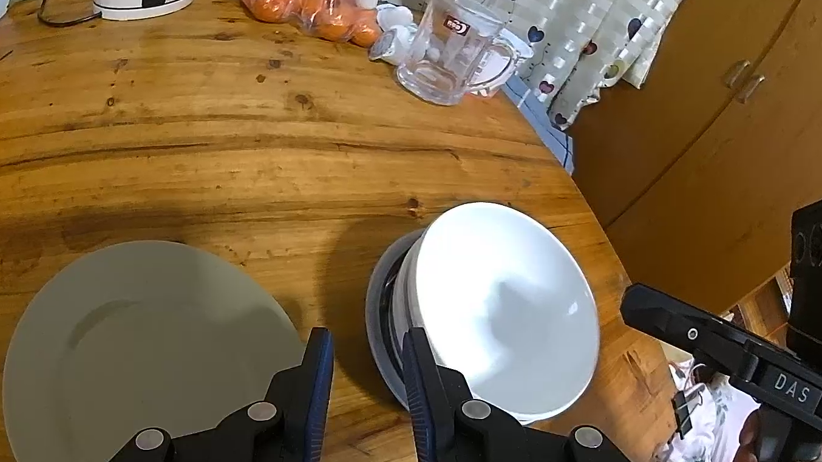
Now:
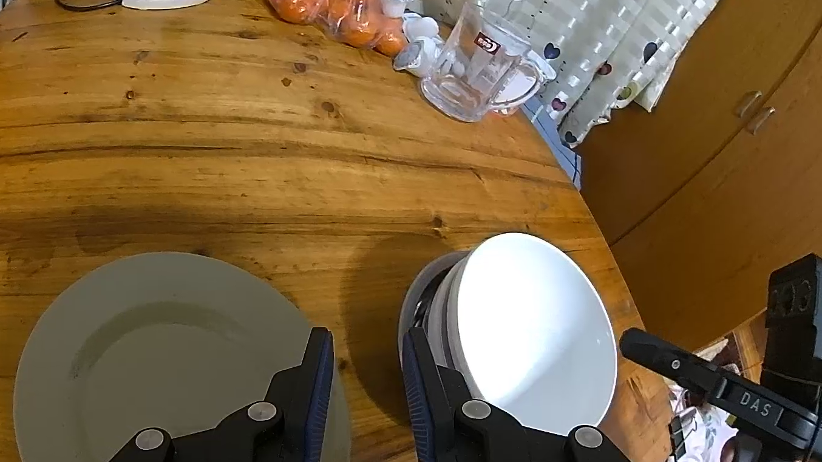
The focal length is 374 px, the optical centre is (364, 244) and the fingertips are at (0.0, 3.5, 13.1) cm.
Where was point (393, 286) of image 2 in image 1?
[367, 268]
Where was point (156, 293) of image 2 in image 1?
[131, 280]
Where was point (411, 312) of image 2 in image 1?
[379, 289]
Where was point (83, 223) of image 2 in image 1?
[68, 223]
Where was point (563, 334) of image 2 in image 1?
[537, 303]
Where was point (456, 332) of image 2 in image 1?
[416, 303]
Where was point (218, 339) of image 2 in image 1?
[190, 321]
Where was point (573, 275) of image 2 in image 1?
[547, 243]
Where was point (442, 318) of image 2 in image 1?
[404, 292]
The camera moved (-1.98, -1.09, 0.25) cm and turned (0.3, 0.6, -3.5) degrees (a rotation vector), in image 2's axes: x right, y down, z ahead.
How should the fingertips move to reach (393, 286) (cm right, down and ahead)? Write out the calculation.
In image 1: (367, 268)
Lens distortion: small
Without the rotation = (367, 268) rotated by (-0.3, -0.6, 3.5) degrees = (362, 270)
Shift in x = 362 - 393 = -31 px
Pixels from centre = 362 - 364 = -2 px
Depth = (focal length × move right - pixels from centre × move ahead) / shift = (374 × (-1.98) - (-2) × 0.25) / (-31) = (-740.52 - (-0.5)) / (-31) = -740.02 / (-31) = 23.9 cm
Right of the camera = (x - centre x) × depth / focal length = (393 - 364) × 23.9 / 374 = 1.9 cm
Down from the camera = (y - centre y) × depth / focal length = (286 - 244) × 23.9 / 374 = 2.7 cm
Offset = (right, down, depth) - fingertips = (1.9, 2.7, 23.9) - (0.0, 3.5, 13.1) = (1.9, -0.8, 10.8) cm
Is that point where the fingertips would close? no
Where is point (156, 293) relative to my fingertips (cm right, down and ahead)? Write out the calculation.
In image 1: (131, 280)
Lens distortion: too large to triangulate
Depth by eye ≈ 14.9 cm
Right of the camera ≈ -9.3 cm
Down from the camera ≈ 2.2 cm
Offset = (right, down, depth) - fingertips = (-9.3, 2.2, 14.9) - (0.0, 3.5, 13.1) = (-9.3, -1.3, 1.8) cm
Is that point where the fingertips would close? no
